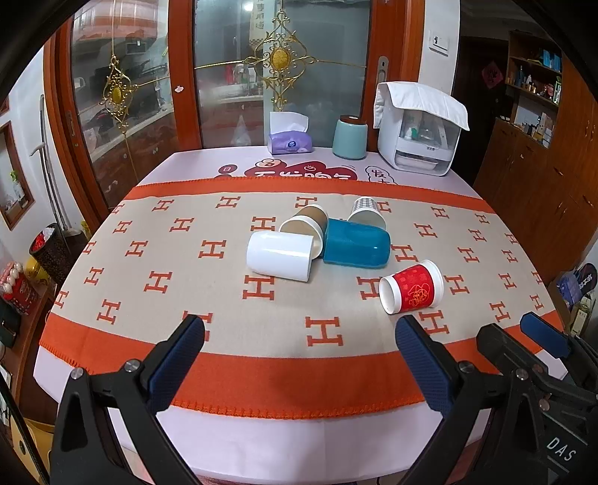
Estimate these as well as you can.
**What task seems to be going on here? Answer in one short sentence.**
A gripper seems to be about to pick up or sort the cups lying on the table.

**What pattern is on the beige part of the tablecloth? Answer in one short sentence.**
It has a repeating pattern of orange H shapes.

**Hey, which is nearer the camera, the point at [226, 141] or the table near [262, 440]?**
table near [262, 440]

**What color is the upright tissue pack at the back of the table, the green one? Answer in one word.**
Purple

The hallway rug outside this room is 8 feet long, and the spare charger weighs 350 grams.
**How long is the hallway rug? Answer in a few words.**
8 feet long

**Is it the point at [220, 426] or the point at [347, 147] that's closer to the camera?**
point at [220, 426]

